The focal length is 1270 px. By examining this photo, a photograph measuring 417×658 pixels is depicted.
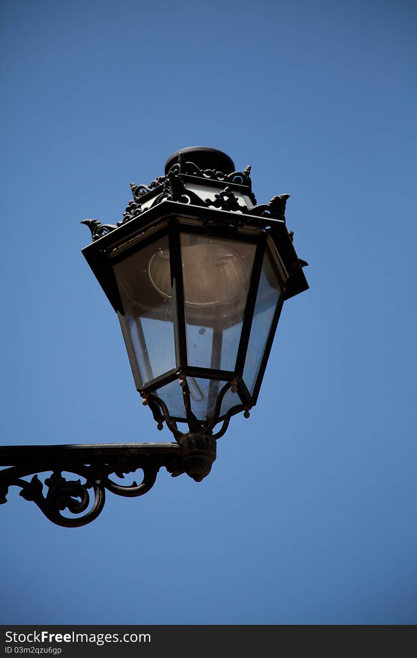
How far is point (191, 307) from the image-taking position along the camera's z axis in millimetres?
5051

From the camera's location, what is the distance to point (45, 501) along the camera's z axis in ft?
16.5

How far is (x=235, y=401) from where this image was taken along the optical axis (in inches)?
199

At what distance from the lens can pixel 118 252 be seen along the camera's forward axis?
5484mm

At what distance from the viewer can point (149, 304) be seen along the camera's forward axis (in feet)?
17.5

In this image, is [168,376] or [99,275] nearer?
[168,376]

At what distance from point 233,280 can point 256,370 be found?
421mm

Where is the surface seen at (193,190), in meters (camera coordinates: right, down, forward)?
(-0.07, -0.62, 5.69)

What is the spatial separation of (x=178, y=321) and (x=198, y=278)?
371mm

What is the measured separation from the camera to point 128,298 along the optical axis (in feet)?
18.0

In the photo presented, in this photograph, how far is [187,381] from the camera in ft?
16.3

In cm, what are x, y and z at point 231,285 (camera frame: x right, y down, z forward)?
(9, -18, 521)

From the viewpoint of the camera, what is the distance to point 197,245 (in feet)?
17.1

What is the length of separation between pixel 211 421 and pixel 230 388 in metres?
0.15

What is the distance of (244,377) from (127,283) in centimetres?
75

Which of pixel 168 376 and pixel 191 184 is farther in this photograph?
pixel 191 184

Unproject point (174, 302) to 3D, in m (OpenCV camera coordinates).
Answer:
(-0.13, -0.10, 4.93)

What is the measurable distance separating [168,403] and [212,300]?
1.48 feet

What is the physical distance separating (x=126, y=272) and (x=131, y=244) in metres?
0.13

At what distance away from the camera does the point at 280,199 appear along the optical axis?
18.0ft
